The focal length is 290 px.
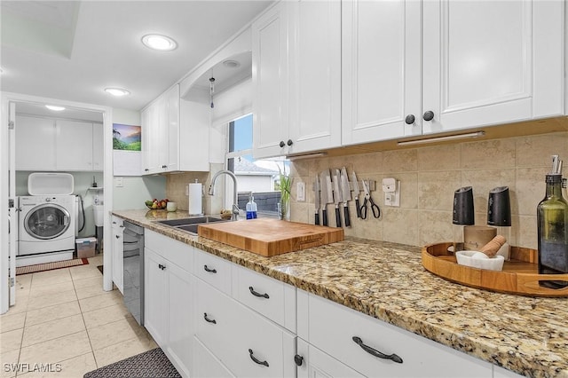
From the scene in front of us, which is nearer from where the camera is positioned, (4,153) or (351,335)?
(351,335)

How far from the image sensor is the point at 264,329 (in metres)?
1.02

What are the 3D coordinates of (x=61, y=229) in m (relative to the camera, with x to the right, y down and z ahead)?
(-3.55, 0.64, 4.57)

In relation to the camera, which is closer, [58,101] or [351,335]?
[351,335]

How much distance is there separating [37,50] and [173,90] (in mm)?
1012

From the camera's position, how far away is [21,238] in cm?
423

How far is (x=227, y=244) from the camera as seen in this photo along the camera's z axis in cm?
138

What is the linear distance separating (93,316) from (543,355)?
319cm

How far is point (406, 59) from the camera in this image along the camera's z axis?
981 mm

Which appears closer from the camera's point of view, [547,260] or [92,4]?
[547,260]

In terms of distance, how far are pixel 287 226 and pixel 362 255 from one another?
1.66 ft

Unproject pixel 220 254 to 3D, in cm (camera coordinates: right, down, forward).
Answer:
(-28, 29, 126)

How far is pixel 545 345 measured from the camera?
50 centimetres

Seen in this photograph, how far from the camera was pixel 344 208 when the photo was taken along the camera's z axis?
5.05 feet

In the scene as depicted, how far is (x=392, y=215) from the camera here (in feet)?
4.43

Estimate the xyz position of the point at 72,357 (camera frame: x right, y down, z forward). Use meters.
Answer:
(-1.48, 1.18, 2.00)

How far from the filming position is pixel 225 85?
264 centimetres

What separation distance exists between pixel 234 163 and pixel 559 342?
103 inches

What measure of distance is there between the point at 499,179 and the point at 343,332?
0.80m

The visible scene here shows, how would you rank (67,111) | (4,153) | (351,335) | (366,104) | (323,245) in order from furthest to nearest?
(67,111) > (4,153) > (323,245) > (366,104) > (351,335)

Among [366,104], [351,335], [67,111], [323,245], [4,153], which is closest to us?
[351,335]

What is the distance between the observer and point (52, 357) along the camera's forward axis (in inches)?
78.8

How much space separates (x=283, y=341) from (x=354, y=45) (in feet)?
3.69
